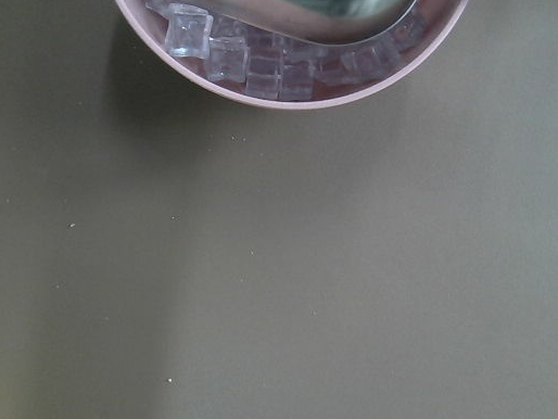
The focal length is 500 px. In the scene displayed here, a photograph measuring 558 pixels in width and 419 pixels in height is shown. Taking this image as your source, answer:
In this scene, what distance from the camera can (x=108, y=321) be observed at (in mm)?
342

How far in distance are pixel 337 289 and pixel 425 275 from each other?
0.208ft

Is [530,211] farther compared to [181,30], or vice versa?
[530,211]

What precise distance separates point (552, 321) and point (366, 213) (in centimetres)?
15.6

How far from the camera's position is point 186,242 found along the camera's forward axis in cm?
34.5

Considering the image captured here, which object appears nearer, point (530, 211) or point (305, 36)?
point (305, 36)

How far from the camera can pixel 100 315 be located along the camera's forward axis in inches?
13.46

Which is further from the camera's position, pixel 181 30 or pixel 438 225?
pixel 438 225

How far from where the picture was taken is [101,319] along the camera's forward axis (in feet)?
1.122

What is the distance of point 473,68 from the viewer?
0.357 metres

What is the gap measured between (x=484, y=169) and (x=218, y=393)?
24.4 cm

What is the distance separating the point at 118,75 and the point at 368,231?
0.664 feet

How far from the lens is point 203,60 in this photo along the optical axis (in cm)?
28.7

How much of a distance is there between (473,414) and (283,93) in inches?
10.28

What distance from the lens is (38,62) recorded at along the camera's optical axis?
339 millimetres

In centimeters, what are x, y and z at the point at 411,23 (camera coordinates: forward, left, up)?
(28.1, -7.4, 10.3)

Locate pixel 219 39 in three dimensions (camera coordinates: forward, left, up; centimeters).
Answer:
(28.9, 3.4, 9.7)

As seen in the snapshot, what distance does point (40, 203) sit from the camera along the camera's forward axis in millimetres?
340

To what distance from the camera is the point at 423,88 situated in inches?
13.97

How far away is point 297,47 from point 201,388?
23.3cm

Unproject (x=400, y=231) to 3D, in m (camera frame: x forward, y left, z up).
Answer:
(0.354, -0.085, -0.016)
